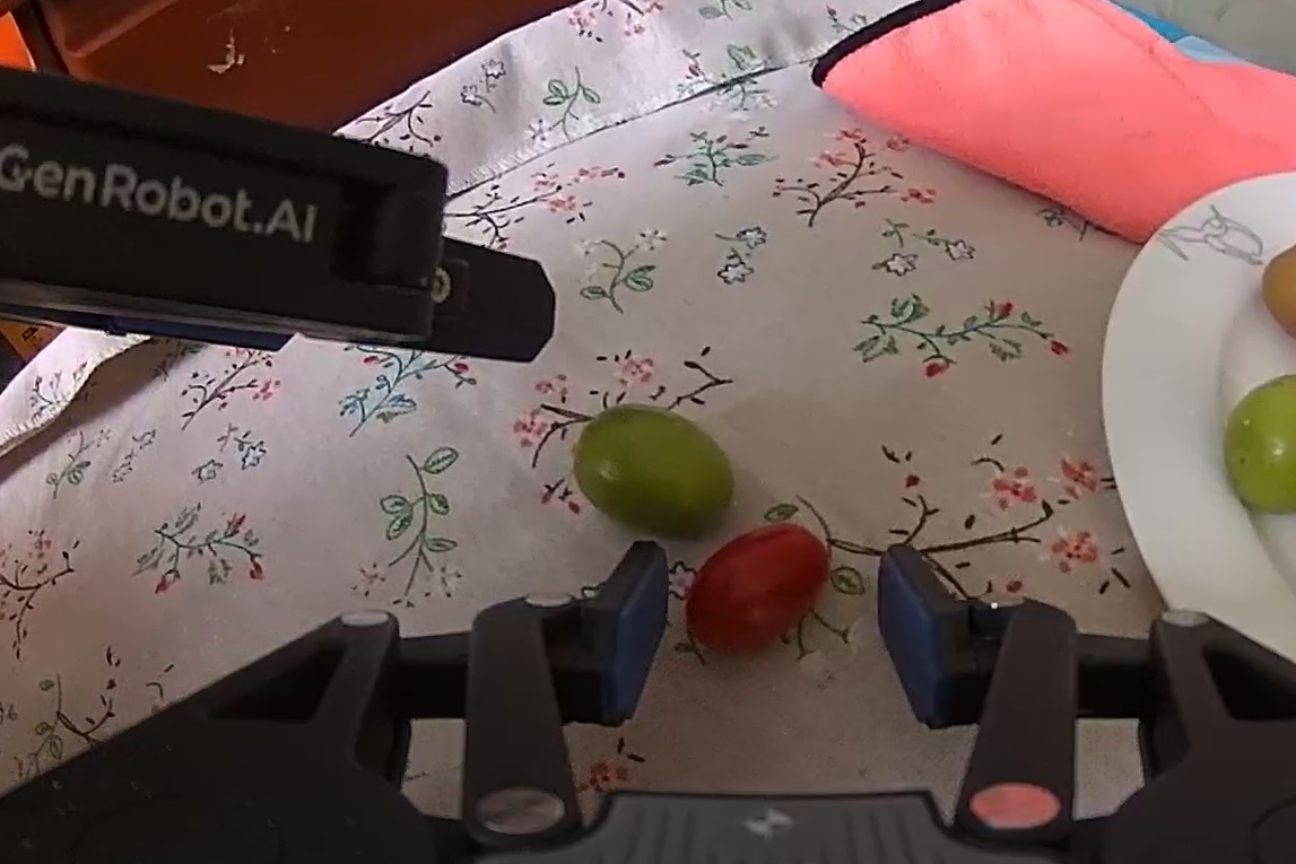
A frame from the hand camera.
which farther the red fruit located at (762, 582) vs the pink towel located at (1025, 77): The pink towel
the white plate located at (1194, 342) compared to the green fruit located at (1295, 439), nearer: The green fruit
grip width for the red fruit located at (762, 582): 2.1 cm
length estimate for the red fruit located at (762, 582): 3.2 cm
